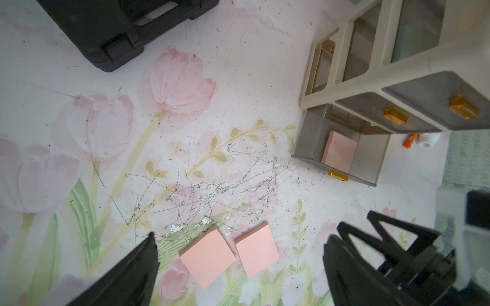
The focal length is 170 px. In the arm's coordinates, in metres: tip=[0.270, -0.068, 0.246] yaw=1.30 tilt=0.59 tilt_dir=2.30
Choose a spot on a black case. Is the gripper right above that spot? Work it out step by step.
Black case: at (97, 24)
Where the gripper would land: (198, 181)
Offset right in the image ≈ -0.126 m
Offset up in the image ≈ 0.195 m
Image right, in the arm's axes = (cos(yaw), sin(yaw)) = (cos(1.30), sin(1.30)) = (0.267, 0.964)
Image up, in the arm's axes = (-sin(yaw), cos(yaw)) = (-0.964, 0.267)
Move = offset right × image right + offset up × image up = -0.126 × (0.267, 0.964) + 0.195 × (-0.964, 0.267) = (-0.222, -0.069) m
Goal = tip + move = (0.270, -0.068) + (-0.222, -0.069) = (0.048, -0.137) m
Length of the move = √((-0.222)² + (-0.069)²) = 0.232 m
Lined up (within 0.02 m)? 0.232 ≥ 0.02, so no
